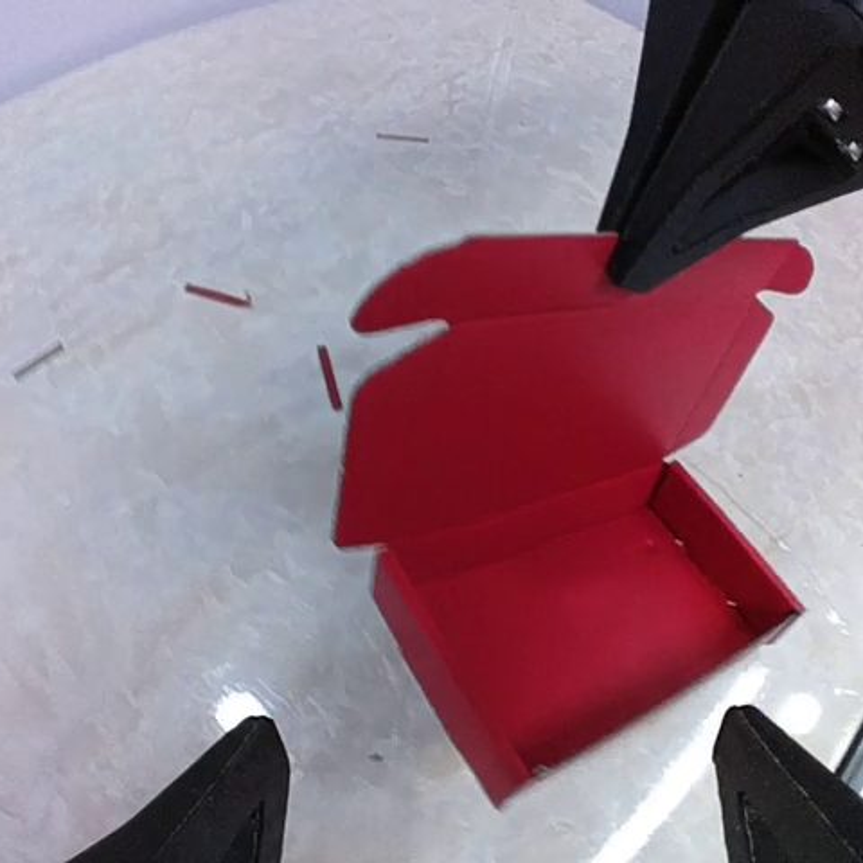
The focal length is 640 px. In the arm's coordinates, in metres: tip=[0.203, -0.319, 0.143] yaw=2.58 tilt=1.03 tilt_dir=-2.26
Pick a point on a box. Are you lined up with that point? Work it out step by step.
Box: at (563, 583)
Where the gripper would land if it went straight down: (423, 770)
Gap right in the image ≈ 0.045 m
Gap up in the image ≈ 0.064 m
Image right, in the arm's axes = (cos(yaw), sin(yaw)) = (cos(2.58), sin(2.58)) = (-0.846, 0.533)
Image up, in the arm's axes = (-sin(yaw), cos(yaw)) = (-0.533, -0.846)
Move = gap right × image right + gap up × image up = 0.045 × (-0.846, 0.533) + 0.064 × (-0.533, -0.846) = (-0.072, -0.030) m
Target = tip + move = (0.203, -0.319) + (-0.072, -0.030) = (0.131, -0.349) m
Length of the move = √((-0.072)² + (-0.030)²) = 0.078 m
Lined up (within 0.02 m)? 0.078 ≥ 0.02, so no
